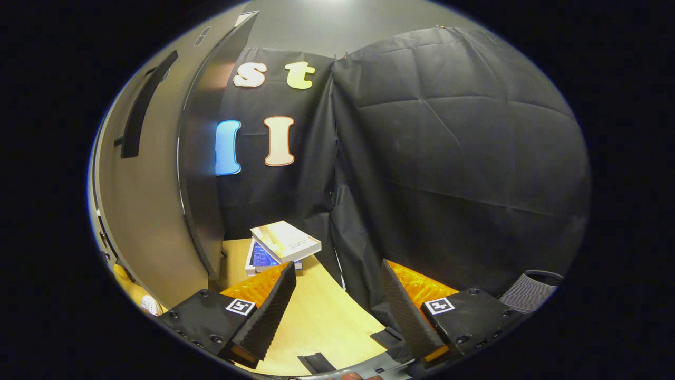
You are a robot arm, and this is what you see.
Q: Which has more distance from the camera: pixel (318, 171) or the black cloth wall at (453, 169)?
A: pixel (318, 171)
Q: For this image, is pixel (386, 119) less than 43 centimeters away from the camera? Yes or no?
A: no
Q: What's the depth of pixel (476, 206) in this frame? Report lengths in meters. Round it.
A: 0.39
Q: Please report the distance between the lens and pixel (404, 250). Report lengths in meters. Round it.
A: 0.64
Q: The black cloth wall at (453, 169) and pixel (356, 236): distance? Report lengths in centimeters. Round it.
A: 62
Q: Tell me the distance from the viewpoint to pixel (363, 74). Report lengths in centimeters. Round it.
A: 63
